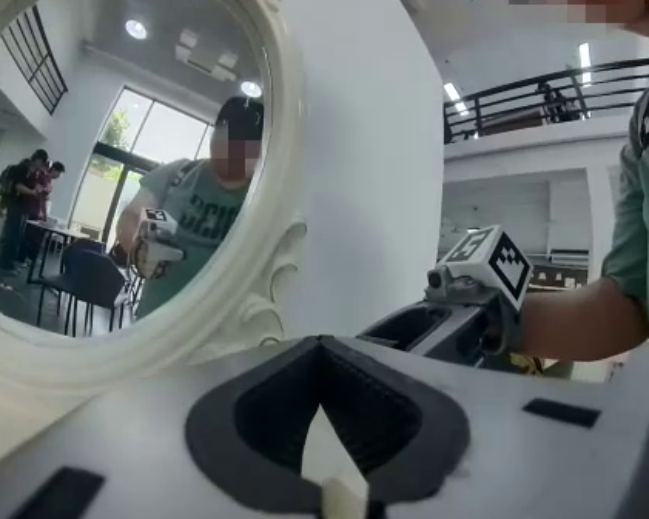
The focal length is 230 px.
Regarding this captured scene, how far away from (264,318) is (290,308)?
68mm

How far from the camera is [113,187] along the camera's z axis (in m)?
0.208

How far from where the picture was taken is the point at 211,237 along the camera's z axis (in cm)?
27.9

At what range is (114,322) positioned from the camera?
0.693ft

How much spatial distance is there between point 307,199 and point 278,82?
0.194 metres

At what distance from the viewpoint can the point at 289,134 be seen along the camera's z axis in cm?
30.2

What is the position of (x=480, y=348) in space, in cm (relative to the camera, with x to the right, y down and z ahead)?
(14.2, 8.6, 19.1)

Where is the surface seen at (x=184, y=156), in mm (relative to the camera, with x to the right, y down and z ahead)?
(-185, -132, 256)

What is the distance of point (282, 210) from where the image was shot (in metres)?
0.300

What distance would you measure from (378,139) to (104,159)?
1.731 feet

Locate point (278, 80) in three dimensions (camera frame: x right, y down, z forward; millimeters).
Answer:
(-69, -270, 286)

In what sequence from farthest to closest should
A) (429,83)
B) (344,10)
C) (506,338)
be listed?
(429,83)
(344,10)
(506,338)

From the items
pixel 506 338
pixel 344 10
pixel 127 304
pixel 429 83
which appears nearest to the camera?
pixel 506 338

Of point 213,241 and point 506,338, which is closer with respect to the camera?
point 506,338

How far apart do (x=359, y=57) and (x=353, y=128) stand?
207mm

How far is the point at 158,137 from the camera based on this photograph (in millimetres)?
231

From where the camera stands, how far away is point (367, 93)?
45.9cm

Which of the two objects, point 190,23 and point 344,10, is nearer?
point 190,23

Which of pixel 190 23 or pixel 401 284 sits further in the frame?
pixel 401 284

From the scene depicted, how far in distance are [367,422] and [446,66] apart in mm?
5503

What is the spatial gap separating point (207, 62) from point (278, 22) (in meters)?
0.130

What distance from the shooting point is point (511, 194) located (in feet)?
8.909

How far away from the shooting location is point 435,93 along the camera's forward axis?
29.87 inches
